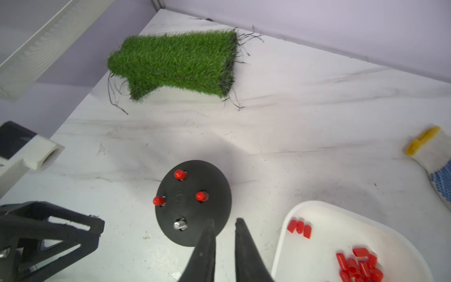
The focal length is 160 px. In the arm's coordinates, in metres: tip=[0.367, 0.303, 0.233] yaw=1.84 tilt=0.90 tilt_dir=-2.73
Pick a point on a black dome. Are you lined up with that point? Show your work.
Black dome: at (207, 185)
Going straight down, the gripper lands at: (243, 218)
Error right in the image ≈ -0.040 m
Error up in the image ≈ 0.040 m
Image right, in the arm's axes = (cos(yaw), sin(yaw)) = (cos(1.84), sin(1.84)) = (-0.266, 0.964)
Image up, in the arm's axes = (-sin(yaw), cos(yaw)) = (-0.964, -0.266)
Move = error right · image right + error up · image up = -0.040 · (-0.266, 0.964) + 0.040 · (-0.964, -0.266) = (-0.028, -0.049) m
New position = tip + move = (0.367, 0.303) + (-0.028, -0.049) = (0.339, 0.254) m
Distance to move = √((-0.028)² + (-0.049)²) = 0.056 m
Lined up (within 0.02 m)? 0.056 ≥ 0.02, so no
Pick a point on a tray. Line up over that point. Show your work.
Tray: at (317, 204)
Going straight down, the gripper lands at: (243, 218)
Error right in the image ≈ 0.107 m
Error up in the image ≈ 0.020 m
Image right, in the arm's axes = (cos(yaw), sin(yaw)) = (cos(1.84), sin(1.84)) = (-0.266, 0.964)
Image up, in the arm's axes = (-sin(yaw), cos(yaw)) = (-0.964, -0.266)
Move = error right · image right + error up · image up = 0.107 · (-0.266, 0.964) + 0.020 · (-0.964, -0.266) = (-0.048, 0.098) m
New position = tip + move = (0.367, 0.303) + (-0.048, 0.098) = (0.319, 0.401) m
Distance to move = √((-0.048)² + 0.098²) = 0.109 m
Lined up already (within 0.02 m)? 0.109 ≥ 0.02, so no
